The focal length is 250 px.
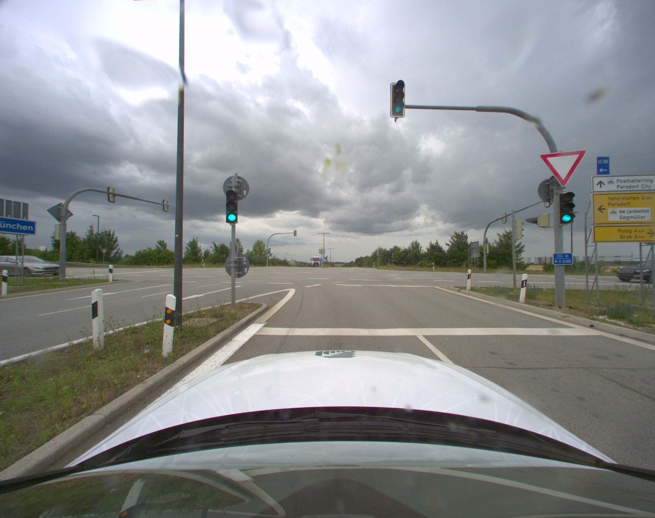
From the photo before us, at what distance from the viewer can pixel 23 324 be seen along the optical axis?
19.0ft

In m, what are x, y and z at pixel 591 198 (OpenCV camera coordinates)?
(8.81, -1.97, 8.31)

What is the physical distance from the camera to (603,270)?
31225 millimetres

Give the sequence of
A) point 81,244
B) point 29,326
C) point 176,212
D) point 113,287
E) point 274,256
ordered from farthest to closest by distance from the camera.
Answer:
point 274,256 > point 81,244 > point 113,287 > point 29,326 > point 176,212

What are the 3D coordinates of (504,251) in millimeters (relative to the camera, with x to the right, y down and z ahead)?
(24432, -868, 34671)

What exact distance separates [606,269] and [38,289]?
54396 mm

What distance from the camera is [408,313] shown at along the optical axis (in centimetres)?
685

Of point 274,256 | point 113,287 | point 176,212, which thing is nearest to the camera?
point 176,212

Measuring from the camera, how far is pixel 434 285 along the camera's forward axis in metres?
14.1

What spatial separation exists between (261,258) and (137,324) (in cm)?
4368

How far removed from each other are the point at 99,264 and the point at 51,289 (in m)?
34.7

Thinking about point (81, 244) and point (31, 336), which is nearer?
point (31, 336)

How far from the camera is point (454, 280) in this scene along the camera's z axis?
56.1 ft

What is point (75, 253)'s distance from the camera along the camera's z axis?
38.4 metres

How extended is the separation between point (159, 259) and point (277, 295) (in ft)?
128

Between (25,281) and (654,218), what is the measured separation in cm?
2891

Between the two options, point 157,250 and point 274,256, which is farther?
point 274,256

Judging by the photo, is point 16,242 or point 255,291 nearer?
point 255,291

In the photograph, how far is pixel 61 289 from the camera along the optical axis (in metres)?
11.2

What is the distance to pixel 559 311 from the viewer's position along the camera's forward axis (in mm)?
6435

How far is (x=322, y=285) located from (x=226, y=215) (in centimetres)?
762

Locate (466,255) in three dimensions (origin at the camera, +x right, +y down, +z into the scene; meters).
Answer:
(21.70, -0.26, 39.61)

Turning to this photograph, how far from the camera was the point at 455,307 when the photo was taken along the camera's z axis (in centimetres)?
758
